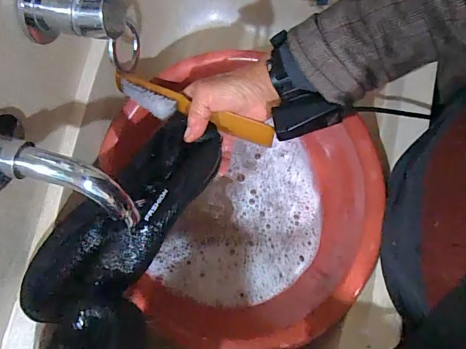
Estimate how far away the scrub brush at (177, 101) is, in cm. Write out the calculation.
Edges: (118, 87), (273, 142)
Physical size across the view ≈ 19.6 cm
Size in the image = √((273 - 118)² + (142 - 87)²) = 164 px
Focal length ≈ 390 px
Depth = focal length · physical size / size in the image = 390 · 19.6 / 164 = 46.6 cm
